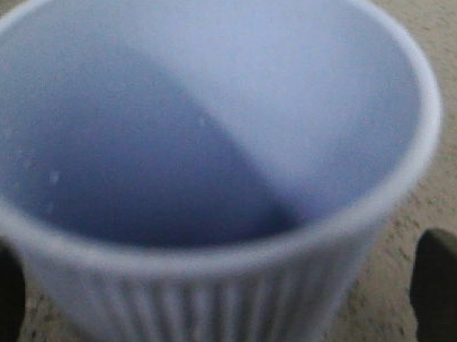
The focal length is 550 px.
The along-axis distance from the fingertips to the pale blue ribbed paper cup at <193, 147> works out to 0.04m.
